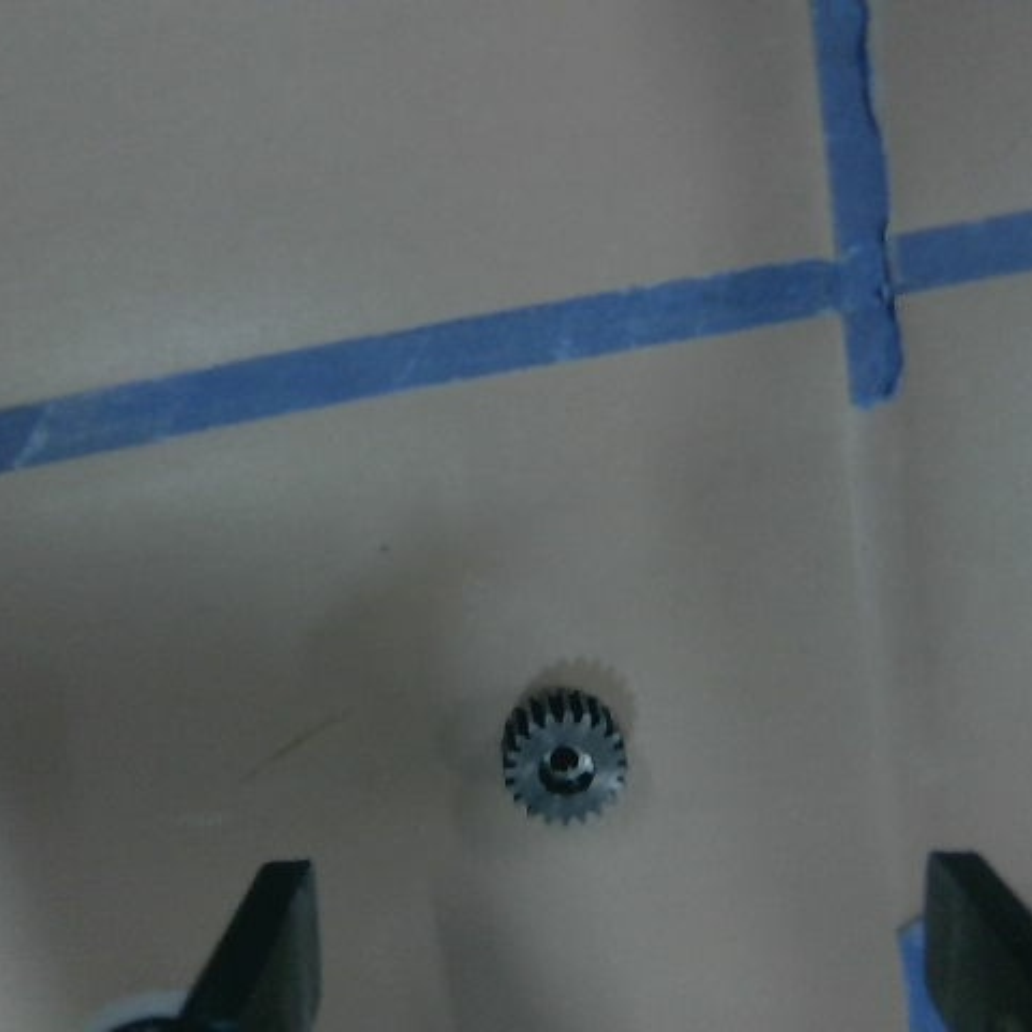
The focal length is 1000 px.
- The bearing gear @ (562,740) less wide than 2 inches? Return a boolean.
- true
